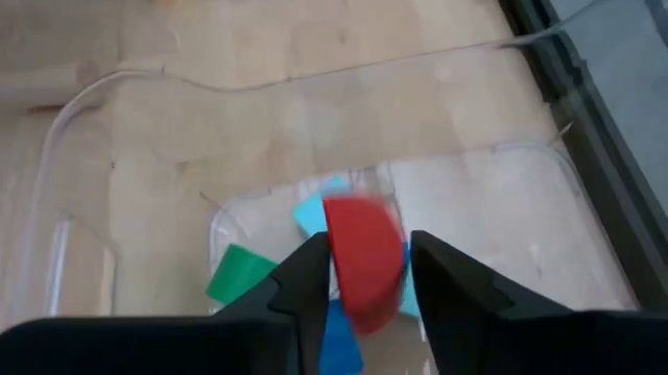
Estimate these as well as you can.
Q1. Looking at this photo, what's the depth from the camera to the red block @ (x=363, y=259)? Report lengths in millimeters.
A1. 97 mm

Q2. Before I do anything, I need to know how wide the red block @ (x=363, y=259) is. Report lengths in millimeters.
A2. 20 mm

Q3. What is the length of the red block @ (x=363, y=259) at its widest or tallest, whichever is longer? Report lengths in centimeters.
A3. 4.1 cm

